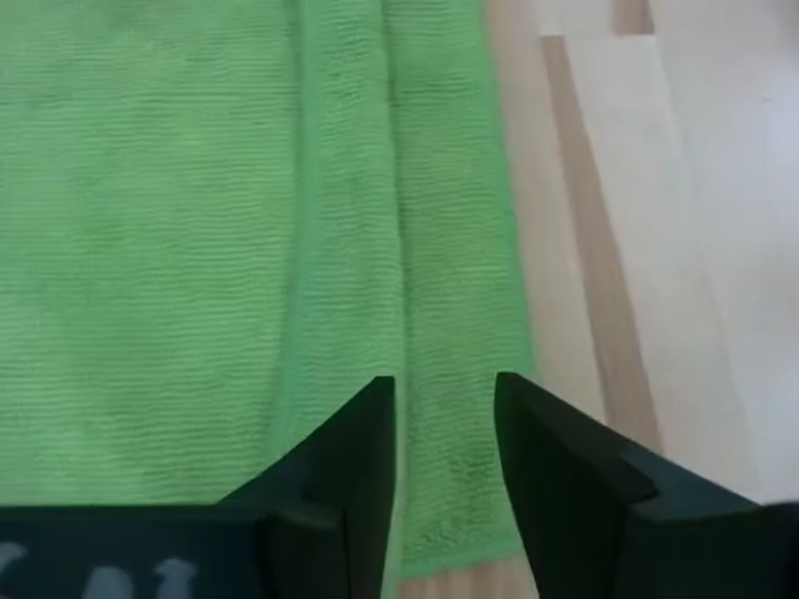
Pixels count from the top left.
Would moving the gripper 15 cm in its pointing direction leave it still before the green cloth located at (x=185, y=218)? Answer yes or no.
no
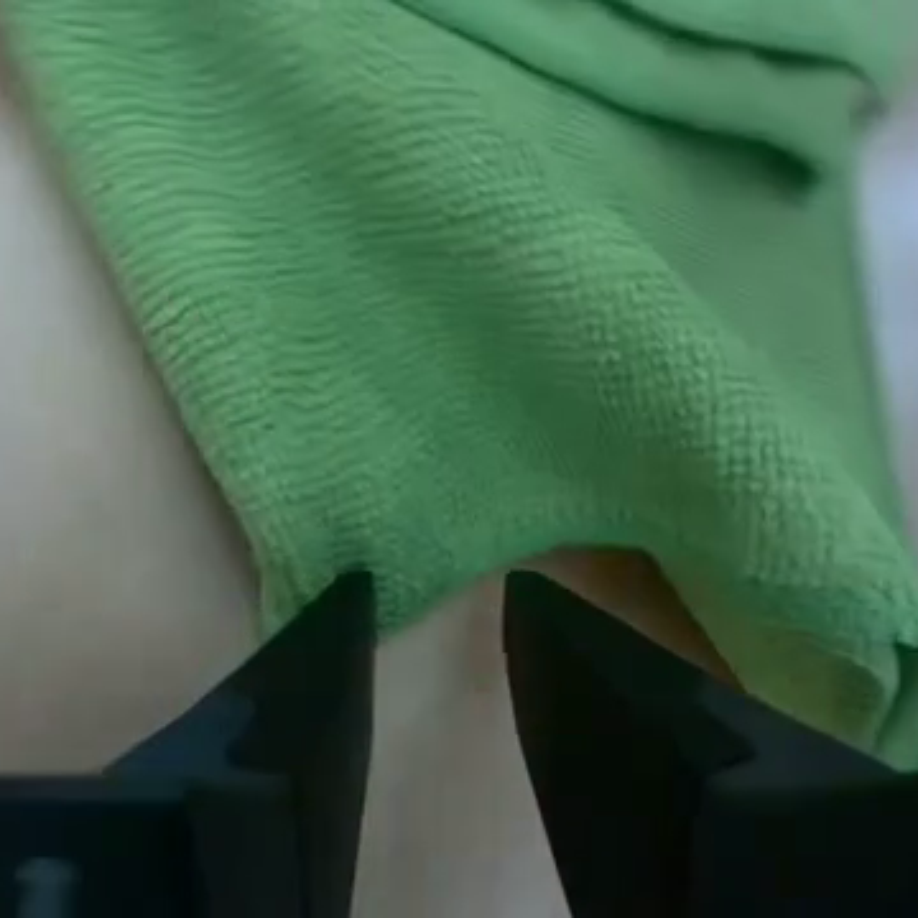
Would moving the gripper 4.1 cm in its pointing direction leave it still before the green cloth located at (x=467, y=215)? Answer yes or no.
no
